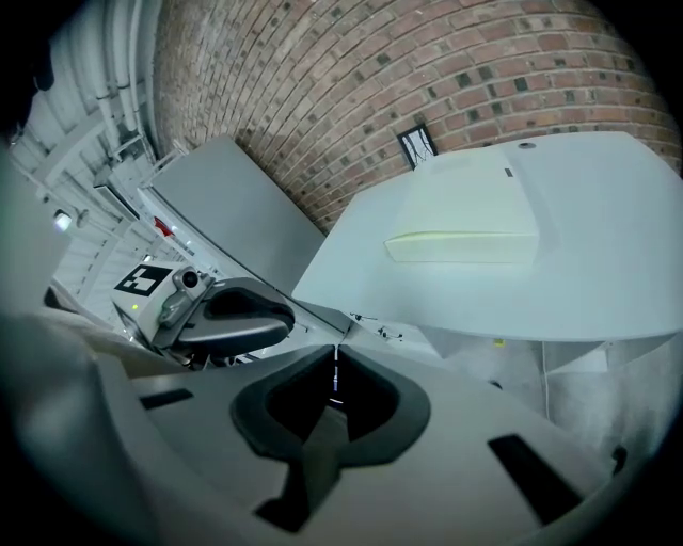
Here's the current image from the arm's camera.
Operator: Camera-wise, the spot at (298, 198) or the spot at (335, 302), which is closer?
A. the spot at (335, 302)
B. the spot at (298, 198)
Robot: A.
Operator: What's the distance from my viewpoint to the spot at (328, 324)?
A. 26 inches
B. 43 inches
Robot: B.
Operator: Identify the one closer to the camera: the spot at (270, 254) or the spot at (383, 290).
A. the spot at (383, 290)
B. the spot at (270, 254)
Robot: A.
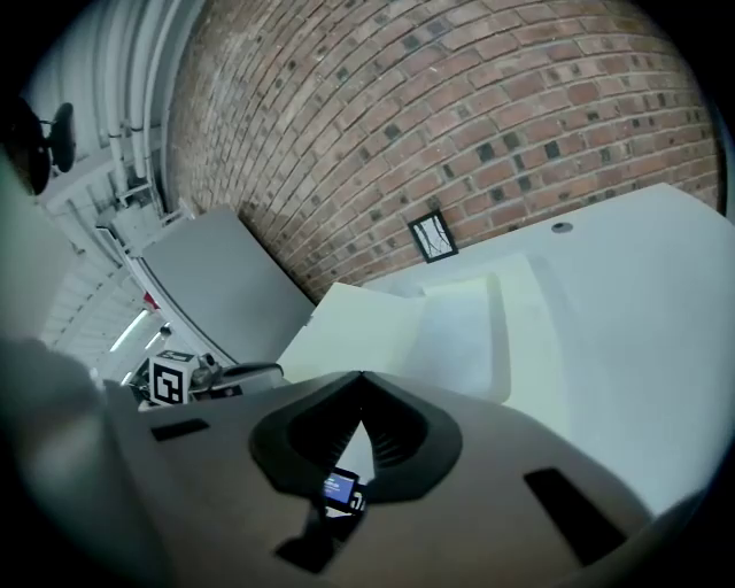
Operator: Camera-wise, the spot at (301, 163) or the spot at (509, 340), which is closer?
A. the spot at (301, 163)
B. the spot at (509, 340)
Robot: B.
Operator: What's the distance from my viewpoint to the spot at (208, 267)?
A. 24 inches
B. 8 inches
C. 5 inches
D. 14 inches
Robot: A.
Operator: Identify the one closer to the camera: the spot at (446, 264) or the spot at (487, 385).
A. the spot at (446, 264)
B. the spot at (487, 385)
Robot: B.
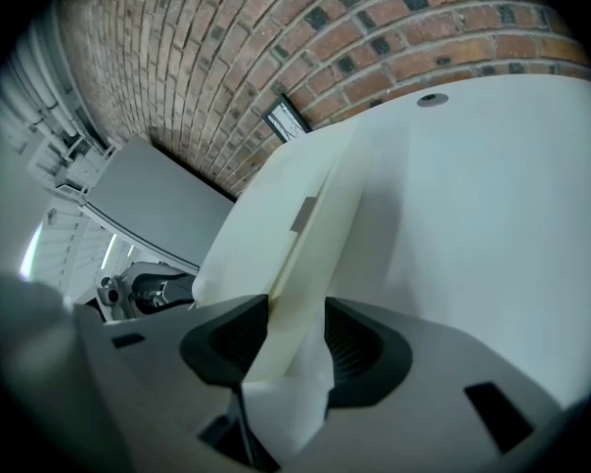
Operator: Camera-wise, the spot at (185, 171) or the spot at (256, 153), which is closer?
A. the spot at (185, 171)
B. the spot at (256, 153)
Robot: B.
Operator: What's the distance from my viewpoint to the spot at (234, 198)?
A. 18 inches
B. 28 inches
C. 61 inches
D. 41 inches
Robot: D.
Operator: Identify the one closer to the camera: the spot at (394, 192) or the spot at (230, 152).
A. the spot at (394, 192)
B. the spot at (230, 152)
Robot: A.
